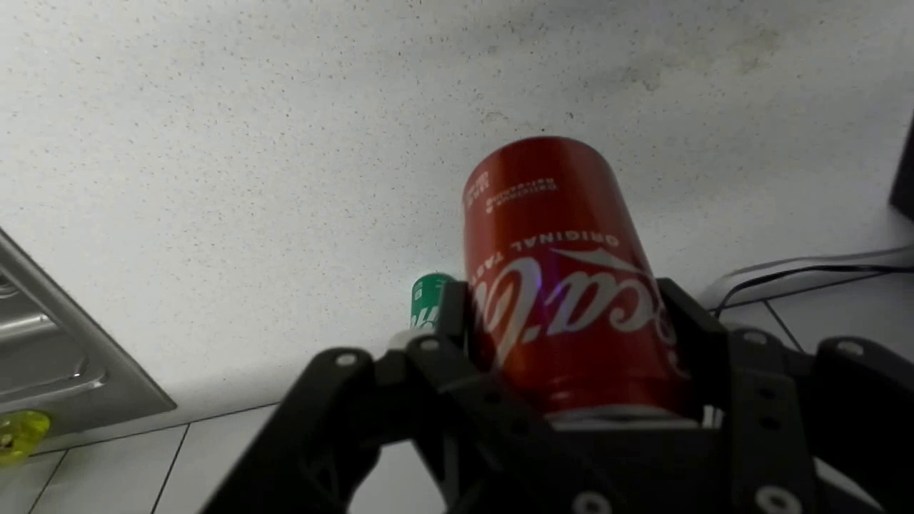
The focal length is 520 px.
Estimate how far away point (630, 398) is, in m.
0.116
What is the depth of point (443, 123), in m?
0.497
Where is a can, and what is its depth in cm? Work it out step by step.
Position in the image: (553, 208)
Endpoints: (478, 325), (648, 263)
Size in the image = sqrt((648 - 478)**2 + (325 - 263)**2) = 181 px
True size ~ 5.2 cm
Distance = focal length * true size / size in the image = 520 * 5.2 / 181 = 14.9 cm
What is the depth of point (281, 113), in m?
0.482
